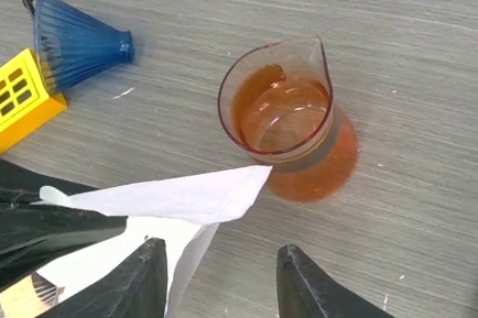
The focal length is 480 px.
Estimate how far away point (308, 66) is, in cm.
30.9
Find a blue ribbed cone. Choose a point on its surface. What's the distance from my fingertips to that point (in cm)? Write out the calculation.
Where the fingertips would meet: at (220, 254), depth ~ 14.9 cm
Blue ribbed cone: at (82, 46), depth ~ 44.3 cm
Forward = object depth - fingertip depth = 44.3 - 14.9 = 29.4 cm
Right of the fingertips ~ -13.5 cm
Down from the fingertips ~ -15.8 cm
Distance = sqrt(forward**2 + right**2 + down**2) = sqrt(29.4**2 + (-13.5)**2 + (-15.8)**2) = 36.0 cm
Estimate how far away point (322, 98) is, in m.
0.357
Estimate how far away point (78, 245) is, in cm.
17.6
